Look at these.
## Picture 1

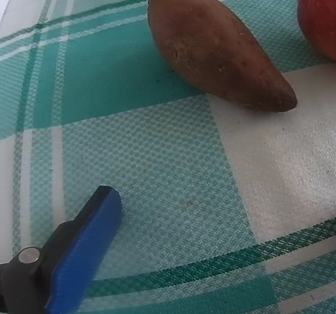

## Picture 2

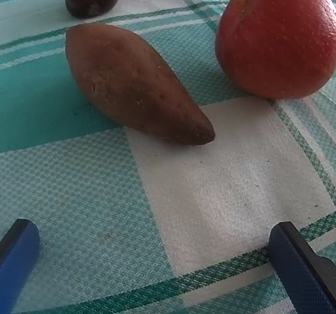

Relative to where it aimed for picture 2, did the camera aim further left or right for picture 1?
left
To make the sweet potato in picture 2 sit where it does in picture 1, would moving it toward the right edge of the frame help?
yes
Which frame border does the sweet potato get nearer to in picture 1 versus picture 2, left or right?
right
